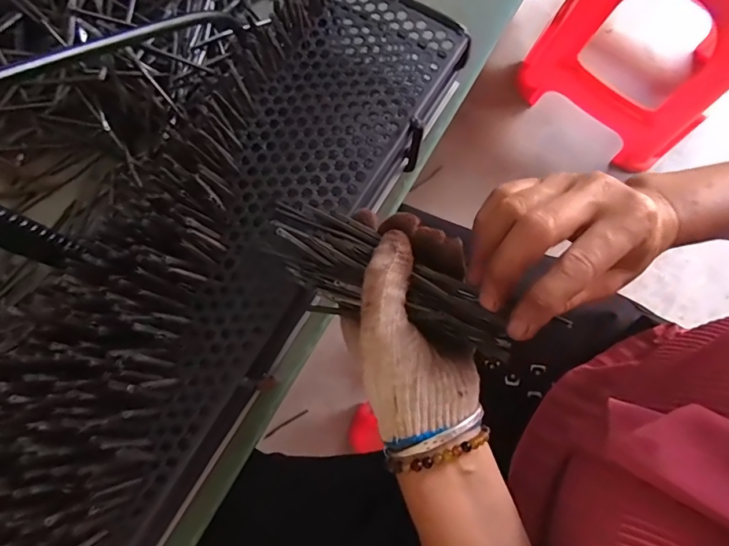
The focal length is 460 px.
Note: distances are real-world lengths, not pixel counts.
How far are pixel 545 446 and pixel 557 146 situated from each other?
0.928m

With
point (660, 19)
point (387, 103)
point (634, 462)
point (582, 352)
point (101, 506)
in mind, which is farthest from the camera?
point (660, 19)

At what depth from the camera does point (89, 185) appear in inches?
16.36

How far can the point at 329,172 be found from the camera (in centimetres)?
32.9

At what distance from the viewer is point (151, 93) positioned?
0.398m

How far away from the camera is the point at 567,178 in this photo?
0.240 m

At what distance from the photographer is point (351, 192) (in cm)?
32.4

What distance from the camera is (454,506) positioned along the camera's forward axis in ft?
0.836

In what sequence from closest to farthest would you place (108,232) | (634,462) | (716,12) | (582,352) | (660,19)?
(634,462) → (108,232) → (582,352) → (716,12) → (660,19)

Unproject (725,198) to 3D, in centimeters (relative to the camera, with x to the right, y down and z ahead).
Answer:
(21.4, -4.4, 26.8)

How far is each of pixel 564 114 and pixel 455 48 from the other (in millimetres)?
821

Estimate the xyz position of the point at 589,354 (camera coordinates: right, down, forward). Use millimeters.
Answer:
(197, 71, 399)

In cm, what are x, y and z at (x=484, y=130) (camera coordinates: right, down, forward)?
(28.4, -33.8, 107.9)

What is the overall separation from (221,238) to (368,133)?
129 millimetres

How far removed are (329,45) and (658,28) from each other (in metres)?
1.185

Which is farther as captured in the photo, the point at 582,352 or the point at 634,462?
the point at 582,352

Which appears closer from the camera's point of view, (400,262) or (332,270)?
(400,262)

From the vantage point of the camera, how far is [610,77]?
1.212 metres

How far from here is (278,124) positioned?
0.341 meters

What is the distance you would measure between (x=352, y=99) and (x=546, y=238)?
7.72 inches

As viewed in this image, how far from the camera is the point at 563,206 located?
217mm

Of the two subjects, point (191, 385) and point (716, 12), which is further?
point (716, 12)

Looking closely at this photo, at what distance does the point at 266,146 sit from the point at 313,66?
2.99 inches
